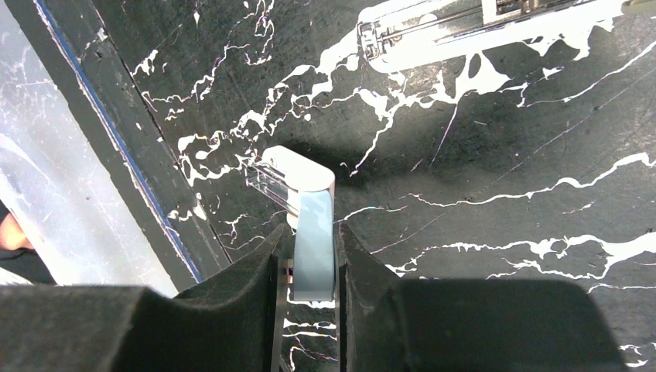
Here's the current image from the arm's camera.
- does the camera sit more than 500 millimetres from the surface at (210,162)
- no
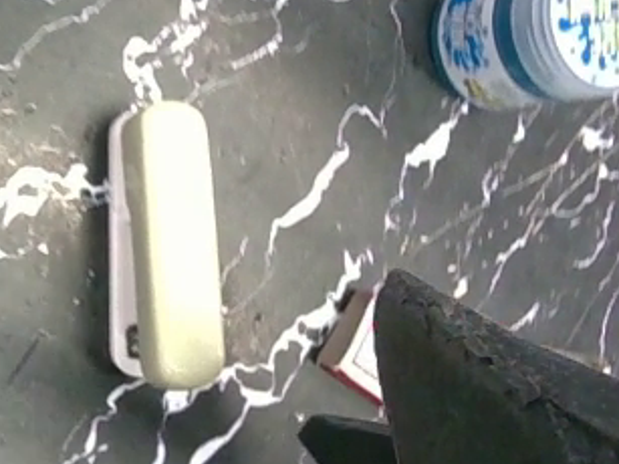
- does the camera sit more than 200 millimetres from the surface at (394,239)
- yes
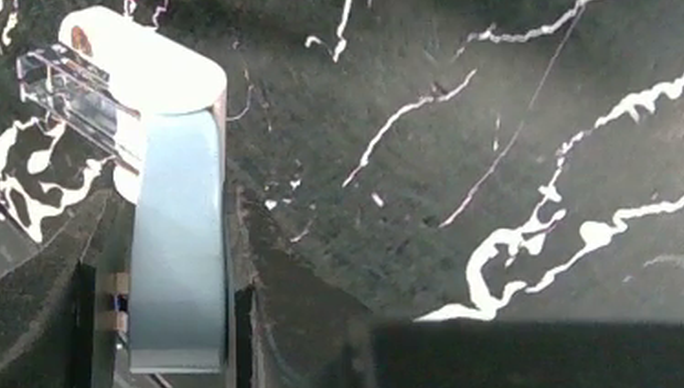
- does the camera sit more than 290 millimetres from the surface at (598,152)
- no
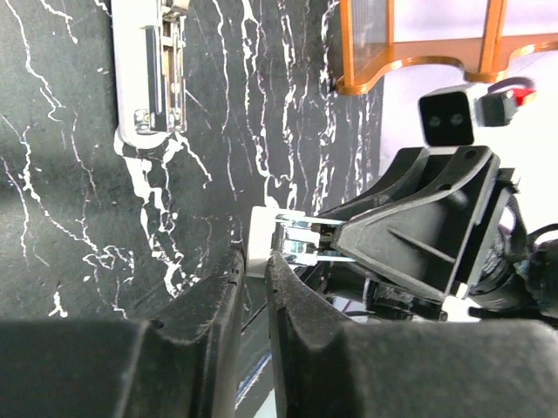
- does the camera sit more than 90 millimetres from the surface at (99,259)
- yes
